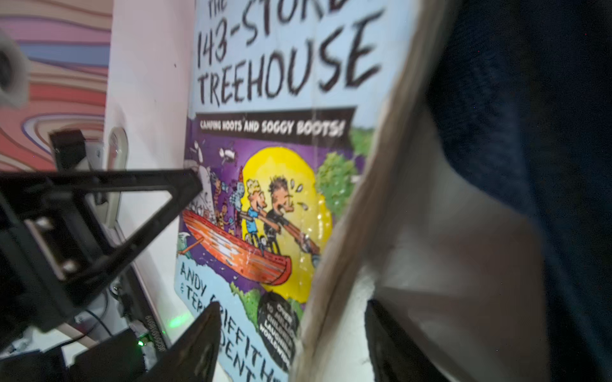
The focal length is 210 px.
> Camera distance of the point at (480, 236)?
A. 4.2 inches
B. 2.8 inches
B
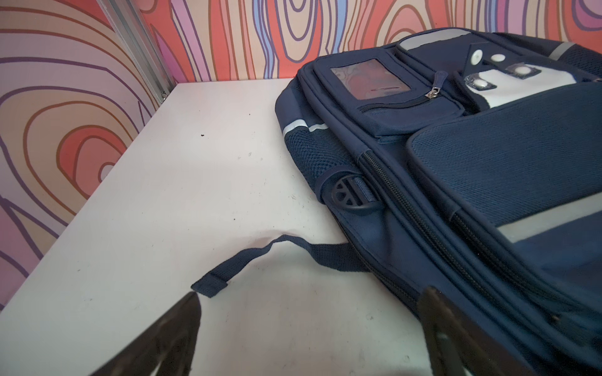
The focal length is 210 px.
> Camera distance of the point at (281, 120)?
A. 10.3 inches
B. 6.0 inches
A
